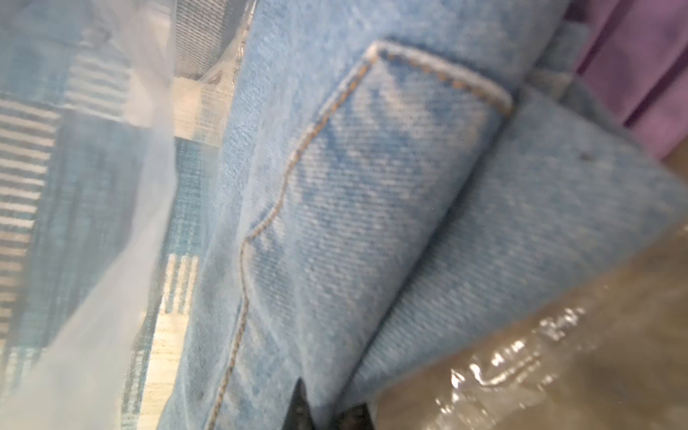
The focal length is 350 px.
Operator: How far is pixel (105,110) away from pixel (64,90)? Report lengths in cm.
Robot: 4.6cm
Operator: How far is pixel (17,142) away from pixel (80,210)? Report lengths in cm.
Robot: 9.4cm
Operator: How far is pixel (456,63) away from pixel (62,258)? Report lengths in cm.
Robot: 47.8cm
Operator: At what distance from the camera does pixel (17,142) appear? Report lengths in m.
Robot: Approximately 0.367m.
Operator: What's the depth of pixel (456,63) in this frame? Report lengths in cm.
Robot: I'd say 5.7cm.
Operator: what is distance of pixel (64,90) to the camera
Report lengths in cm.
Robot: I'd estimate 38.9cm.
